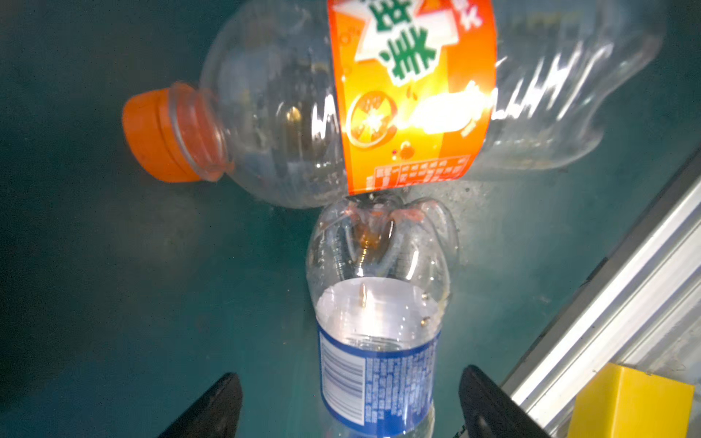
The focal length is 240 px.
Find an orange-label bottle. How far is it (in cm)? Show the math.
Position in the image: (414, 50)
Edges: (338, 97), (495, 81)
Apparent span = √((495 - 338)² + (97 - 81)²) = 158 px
Real span ≈ 4.3 cm
Distance from the camera = focal length × real span / apparent span = 240 × 4.3 / 158 = 6.5 cm
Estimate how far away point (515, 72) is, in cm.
6.6
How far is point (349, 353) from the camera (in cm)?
9.3
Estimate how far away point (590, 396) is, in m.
0.168
